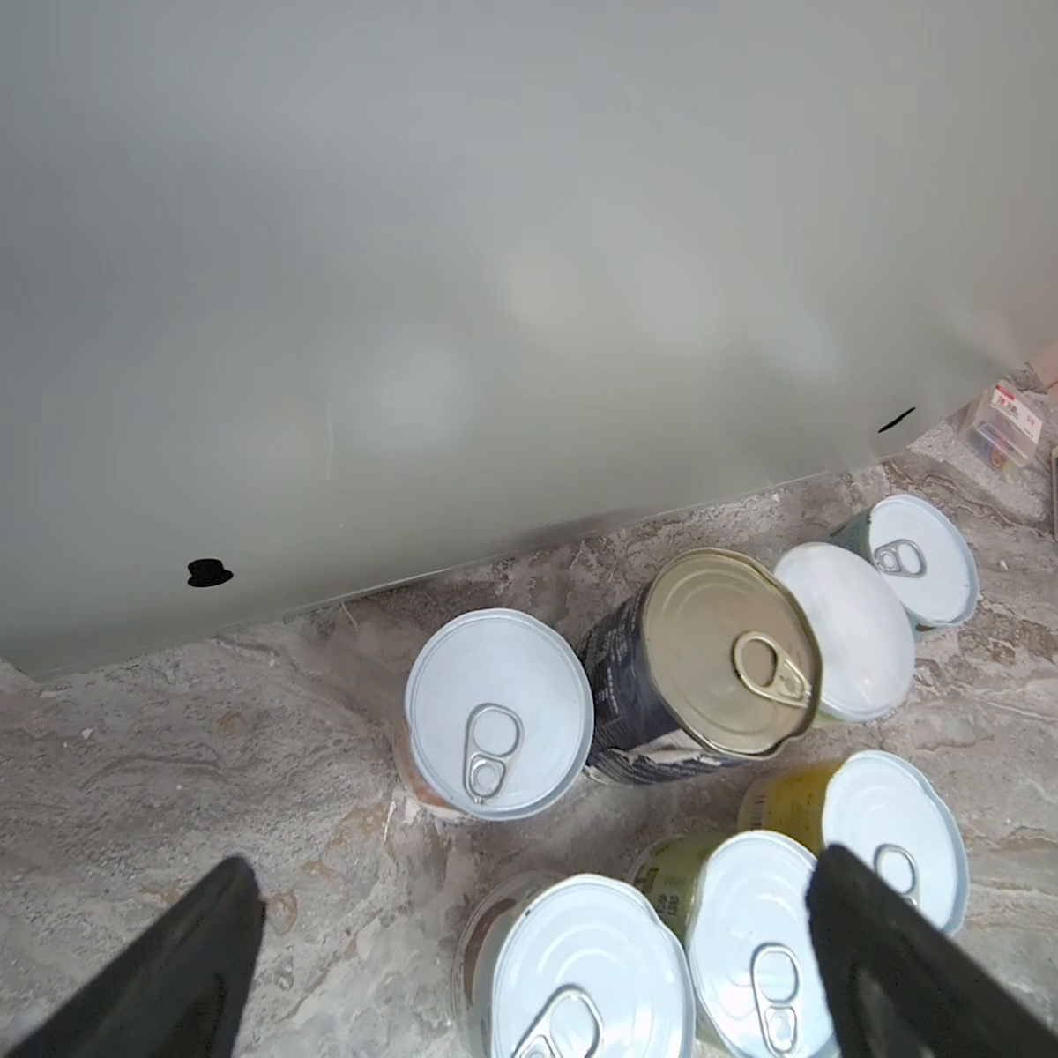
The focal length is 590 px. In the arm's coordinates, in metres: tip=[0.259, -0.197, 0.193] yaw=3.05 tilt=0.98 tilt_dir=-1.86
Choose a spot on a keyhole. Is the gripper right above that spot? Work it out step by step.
Keyhole: pixel (212, 575)
Spot straight below the gripper: (406, 884)
Error right in the picture ~ -0.084 m
Error up in the picture ~ 0.093 m
Picture right, in the arm's axes = (cos(yaw), sin(yaw)) = (cos(3.05), sin(3.05)) = (-0.996, 0.091)
Picture up, in the arm's axes = (-sin(yaw), cos(yaw)) = (-0.091, -0.996)
Move = error right * picture right + error up * picture up = -0.084 * (-0.996, 0.091) + 0.093 * (-0.091, -0.996) = (0.075, -0.100) m
Goal = tip + move = (0.259, -0.197) + (0.075, -0.100) = (0.334, -0.297) m
Length of the move = sqrt(0.075**2 + (-0.100)**2) = 0.125 m
Lined up (within 0.02 m)? 0.125 >= 0.02, so no
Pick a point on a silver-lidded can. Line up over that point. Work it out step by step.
Silver-lidded can: pixel (700, 659)
Spot straight below the gripper: (406, 884)
Error right in the picture ~ 0.086 m
Error up in the picture ~ 0.065 m
Picture right, in the arm's axes = (cos(yaw), sin(yaw)) = (cos(3.05), sin(3.05)) = (-0.996, 0.091)
Picture up, in the arm's axes = (-sin(yaw), cos(yaw)) = (-0.091, -0.996)
Move = error right * picture right + error up * picture up = 0.086 * (-0.996, 0.091) + 0.065 * (-0.091, -0.996) = (-0.092, -0.057) m
Goal = tip + move = (0.259, -0.197) + (-0.092, -0.057) = (0.167, -0.254) m
Length of the move = sqrt((-0.092)**2 + (-0.057)**2) = 0.108 m
Lined up to begin with (within 0.02 m)? 0.108 >= 0.02, so no
